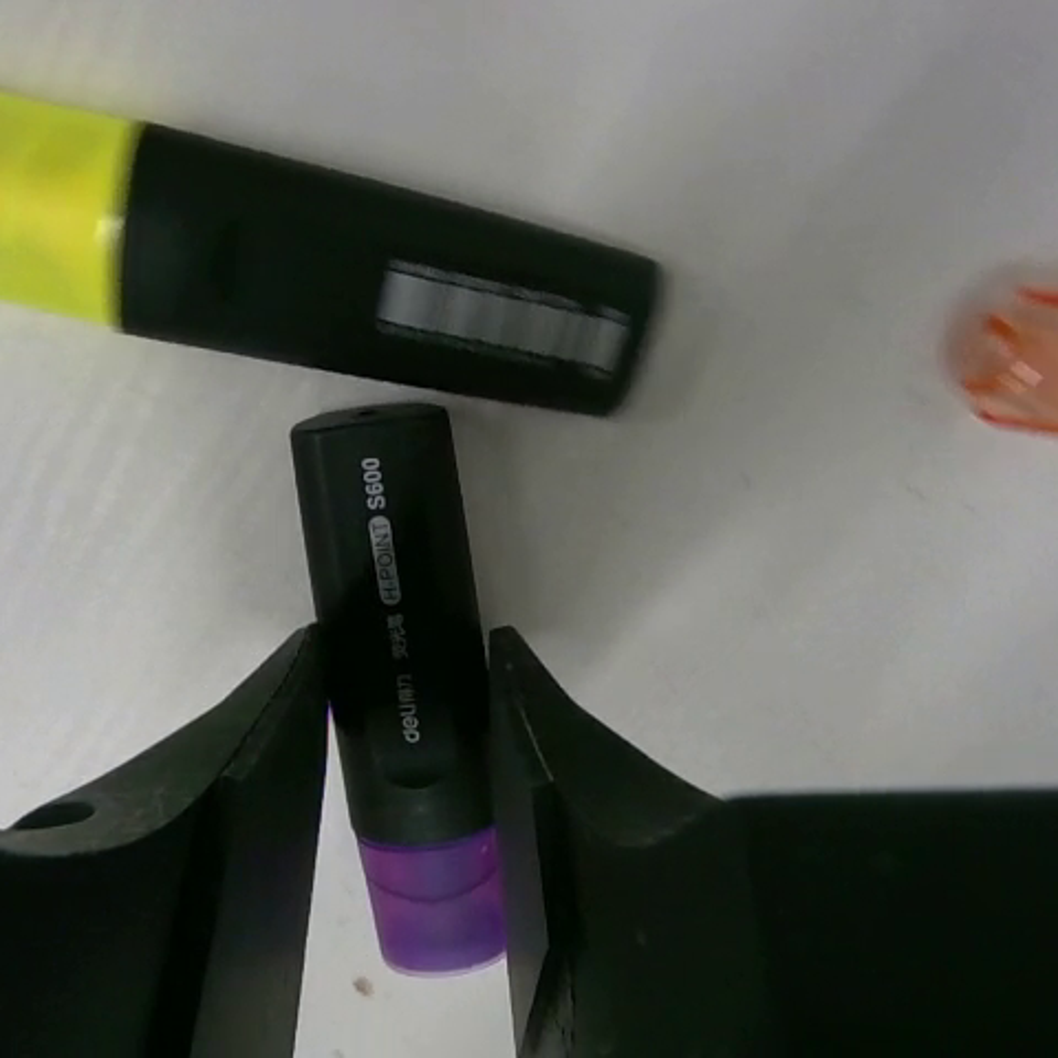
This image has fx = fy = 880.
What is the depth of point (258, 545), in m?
0.146
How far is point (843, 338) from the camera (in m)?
0.134
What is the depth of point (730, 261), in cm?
12.8
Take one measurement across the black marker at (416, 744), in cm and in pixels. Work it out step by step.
Physical size ≈ 9.0 cm
Edges: (367, 408), (450, 971)
Apparent size = sqrt((450 - 367)^2 + (971 - 408)^2) = 569 px
